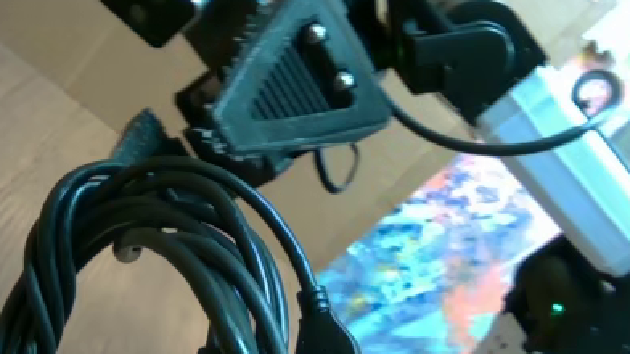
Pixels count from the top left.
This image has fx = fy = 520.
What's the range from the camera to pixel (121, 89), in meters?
The distance from the camera to pixel (121, 89) is 0.884 meters.

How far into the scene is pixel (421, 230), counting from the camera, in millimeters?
The depth of pixel (421, 230) is 1079 millimeters.

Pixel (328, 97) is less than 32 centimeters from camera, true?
Yes

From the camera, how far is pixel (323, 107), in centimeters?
The distance from the camera to pixel (323, 107) is 21.3 centimeters.

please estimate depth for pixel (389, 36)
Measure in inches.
Pixel (389, 36) appears at a camera distance of 12.9 inches.

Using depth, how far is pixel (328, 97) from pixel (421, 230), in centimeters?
The distance of pixel (328, 97) from pixel (421, 230) is about 90.0 centimeters.

